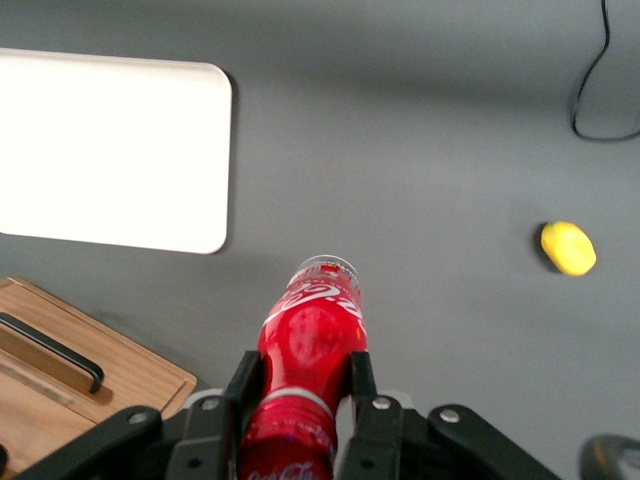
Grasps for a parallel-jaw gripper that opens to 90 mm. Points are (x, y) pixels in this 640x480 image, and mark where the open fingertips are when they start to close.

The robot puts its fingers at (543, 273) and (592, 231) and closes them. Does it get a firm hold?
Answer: Yes

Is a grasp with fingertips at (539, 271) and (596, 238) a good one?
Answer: Yes

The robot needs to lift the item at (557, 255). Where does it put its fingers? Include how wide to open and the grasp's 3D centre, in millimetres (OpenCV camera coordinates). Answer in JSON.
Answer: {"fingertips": [[541, 263], [584, 229]], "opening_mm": 74, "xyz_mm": [339, 8, 545]}

